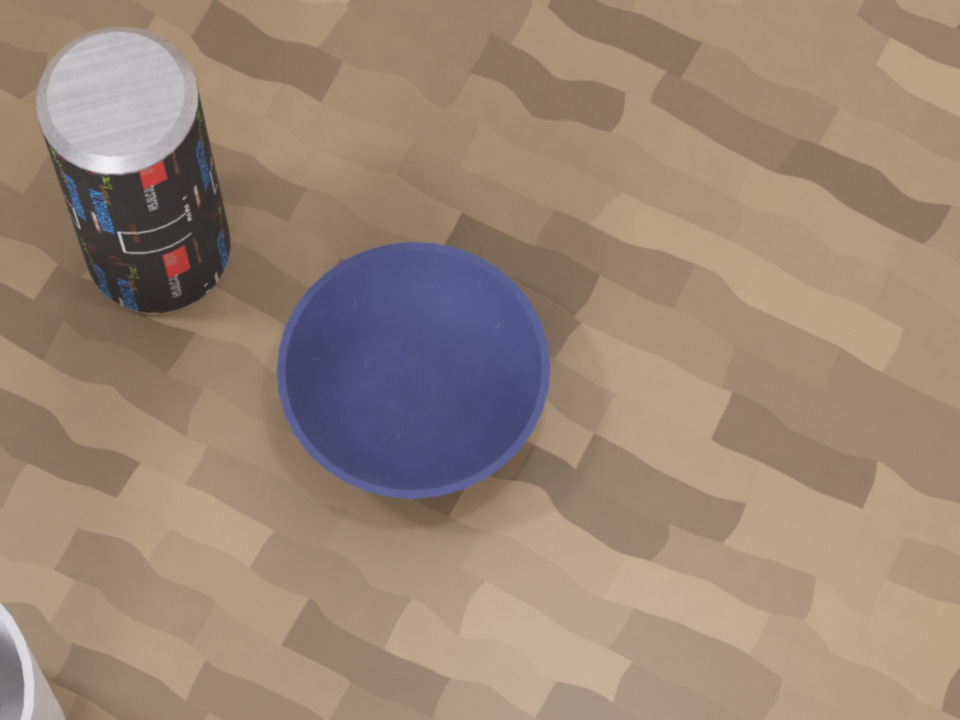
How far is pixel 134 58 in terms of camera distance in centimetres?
108.1

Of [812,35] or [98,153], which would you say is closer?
[98,153]

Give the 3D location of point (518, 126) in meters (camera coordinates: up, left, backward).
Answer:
(0.086, -0.014, -1.217)

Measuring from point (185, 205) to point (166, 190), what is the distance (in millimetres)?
21

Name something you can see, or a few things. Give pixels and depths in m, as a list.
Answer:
- can (135, 167): 1.071 m

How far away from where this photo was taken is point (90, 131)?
1.072 m

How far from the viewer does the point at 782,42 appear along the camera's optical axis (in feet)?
4.027

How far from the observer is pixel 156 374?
1.185 m

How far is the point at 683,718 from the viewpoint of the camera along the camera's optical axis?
3.733ft

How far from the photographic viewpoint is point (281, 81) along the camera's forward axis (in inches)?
48.22

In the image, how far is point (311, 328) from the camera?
116.8 centimetres

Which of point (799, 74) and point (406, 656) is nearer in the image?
point (406, 656)

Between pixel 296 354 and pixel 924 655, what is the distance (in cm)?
24.3

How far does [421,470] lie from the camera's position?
1163 mm

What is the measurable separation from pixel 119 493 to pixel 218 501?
0.116ft

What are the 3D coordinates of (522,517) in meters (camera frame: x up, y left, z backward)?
(-0.056, -0.015, -1.164)

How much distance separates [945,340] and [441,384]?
0.597 ft

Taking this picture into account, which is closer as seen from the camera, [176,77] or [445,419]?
[176,77]
